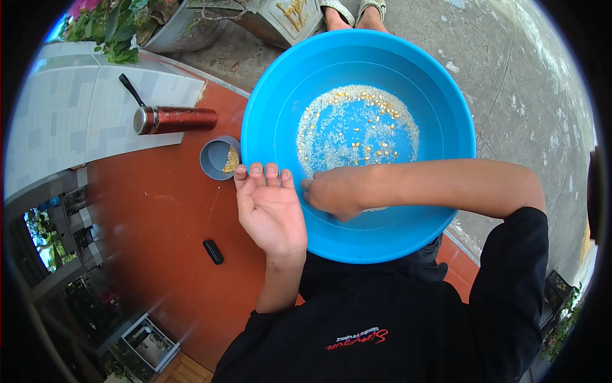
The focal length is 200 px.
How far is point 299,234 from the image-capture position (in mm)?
264

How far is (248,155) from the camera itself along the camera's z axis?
31.2 cm

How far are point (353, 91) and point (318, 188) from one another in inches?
9.29

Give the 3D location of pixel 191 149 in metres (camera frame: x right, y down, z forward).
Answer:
(-0.414, -0.172, 0.625)

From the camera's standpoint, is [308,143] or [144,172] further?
[144,172]

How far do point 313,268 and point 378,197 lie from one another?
0.249 m

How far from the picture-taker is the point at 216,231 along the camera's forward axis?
69.9 cm

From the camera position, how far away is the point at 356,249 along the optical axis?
29.6cm

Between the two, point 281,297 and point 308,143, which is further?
point 308,143

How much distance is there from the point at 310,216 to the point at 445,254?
500 millimetres

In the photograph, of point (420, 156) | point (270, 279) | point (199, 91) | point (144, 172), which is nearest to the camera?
point (270, 279)

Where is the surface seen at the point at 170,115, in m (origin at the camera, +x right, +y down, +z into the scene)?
(-0.328, -0.198, 0.372)

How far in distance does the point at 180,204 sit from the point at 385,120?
2.630 feet

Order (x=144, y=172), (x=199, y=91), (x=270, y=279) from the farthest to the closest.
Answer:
(x=144, y=172) → (x=199, y=91) → (x=270, y=279)

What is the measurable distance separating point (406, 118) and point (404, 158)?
8.9 centimetres

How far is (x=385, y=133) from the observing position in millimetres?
369

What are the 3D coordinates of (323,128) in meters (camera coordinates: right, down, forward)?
(0.041, -0.144, 0.402)

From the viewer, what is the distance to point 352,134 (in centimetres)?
38.8

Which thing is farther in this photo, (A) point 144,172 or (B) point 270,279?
(A) point 144,172

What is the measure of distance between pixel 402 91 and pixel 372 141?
5.09 inches

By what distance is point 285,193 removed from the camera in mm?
287

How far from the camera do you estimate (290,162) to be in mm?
399

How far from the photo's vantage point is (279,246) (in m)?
0.242
